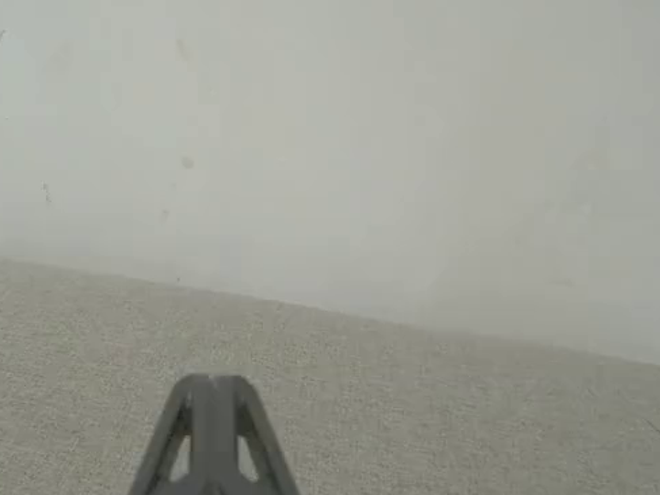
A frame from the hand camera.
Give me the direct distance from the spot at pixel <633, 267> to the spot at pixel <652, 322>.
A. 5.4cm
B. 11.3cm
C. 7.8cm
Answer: A
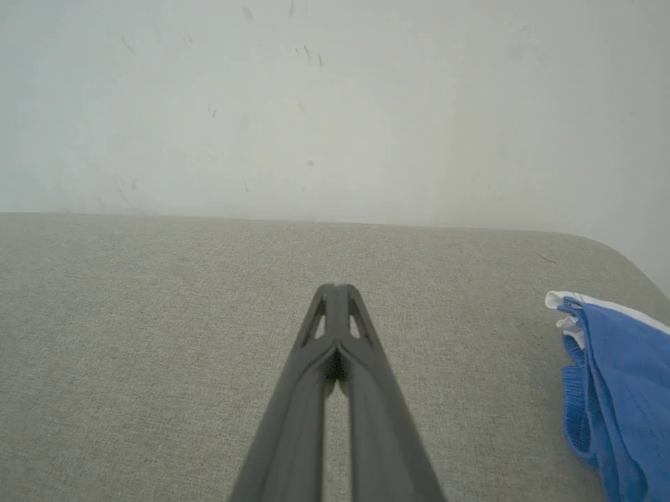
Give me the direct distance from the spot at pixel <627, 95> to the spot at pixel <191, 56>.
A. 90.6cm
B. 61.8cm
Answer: B
